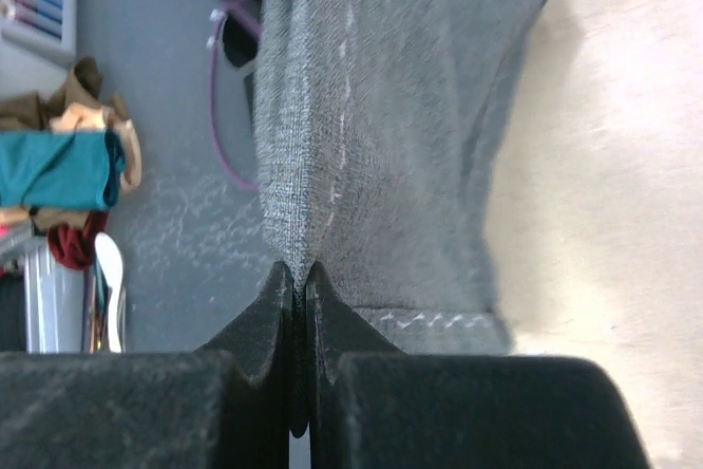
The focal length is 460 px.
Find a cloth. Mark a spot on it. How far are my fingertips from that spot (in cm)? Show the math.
Where the fingertips would meet: at (300, 270), depth: about 15.0 cm
Cloth: at (34, 168), depth: about 54.9 cm
Forward = object depth - fingertip depth = 54.9 - 15.0 = 39.9 cm
Right of the fingertips: about -32.6 cm
Down from the fingertips: about -8.1 cm
Distance = sqrt(forward^2 + right^2 + down^2) = sqrt(39.9^2 + (-32.6)^2 + (-8.1)^2) = 52.2 cm
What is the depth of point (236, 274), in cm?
43.4
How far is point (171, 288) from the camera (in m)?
0.484
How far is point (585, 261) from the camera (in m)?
0.279
